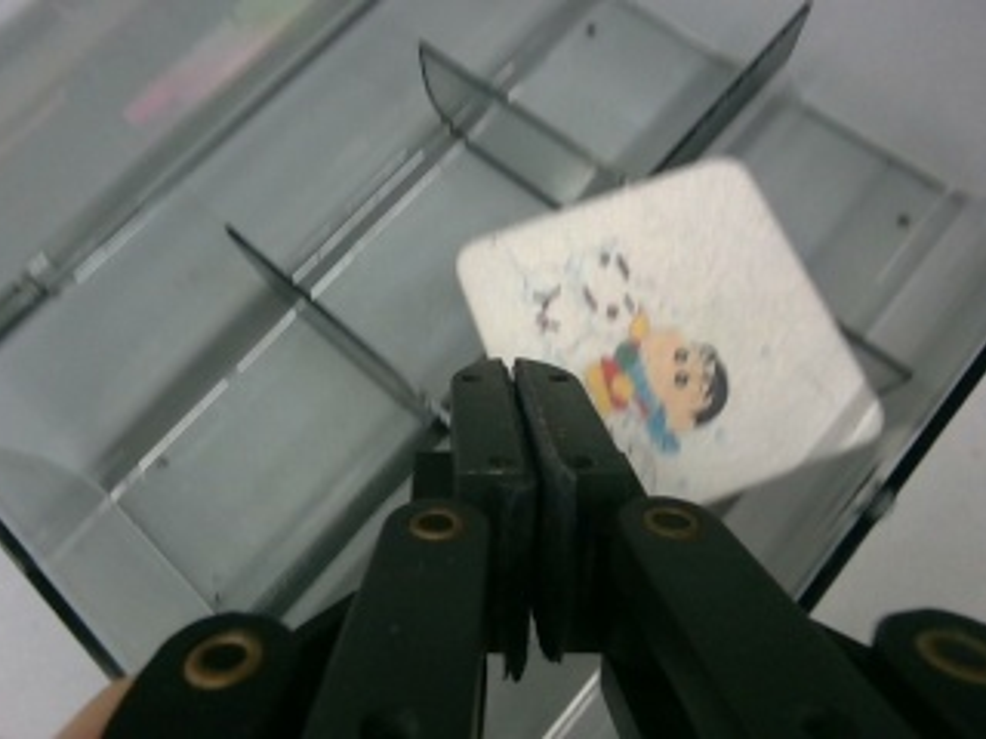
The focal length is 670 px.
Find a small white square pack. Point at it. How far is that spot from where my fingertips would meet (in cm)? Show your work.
Where the fingertips would meet: pixel (513, 414), depth ≈ 11.4 cm
Small white square pack: pixel (645, 287), depth ≈ 12.0 cm
Forward = object depth − fingertip depth = 12.0 − 11.4 = 0.6 cm
Right of the fingertips ≈ 2.4 cm
Down from the fingertips ≈ -2.2 cm
Straight-line distance = √(forward² + right² + down²) = √(0.6² + 2.4² + (-2.2)²) = 3.3 cm
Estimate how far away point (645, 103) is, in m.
0.17
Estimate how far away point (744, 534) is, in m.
0.14
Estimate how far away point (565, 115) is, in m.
0.17
